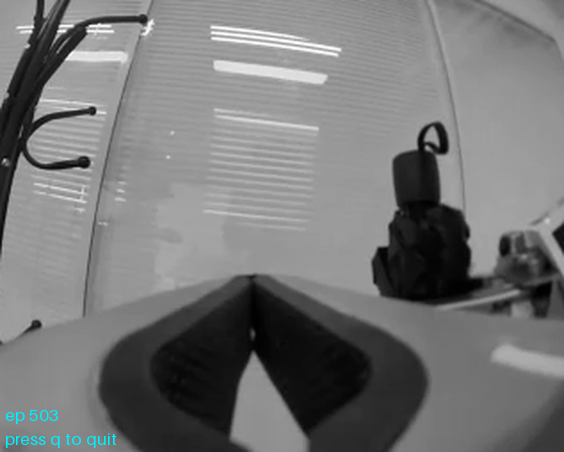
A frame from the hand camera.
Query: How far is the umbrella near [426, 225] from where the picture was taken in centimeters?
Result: 22cm
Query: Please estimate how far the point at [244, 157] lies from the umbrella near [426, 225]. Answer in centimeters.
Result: 53cm
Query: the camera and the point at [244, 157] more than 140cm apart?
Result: no
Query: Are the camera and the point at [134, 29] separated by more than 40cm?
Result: yes
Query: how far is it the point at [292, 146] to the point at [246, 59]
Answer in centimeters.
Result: 29cm
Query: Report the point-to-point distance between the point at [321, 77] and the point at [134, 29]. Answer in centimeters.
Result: 59cm
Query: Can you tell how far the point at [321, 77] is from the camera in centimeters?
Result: 70cm
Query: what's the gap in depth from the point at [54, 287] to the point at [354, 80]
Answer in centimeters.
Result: 16cm
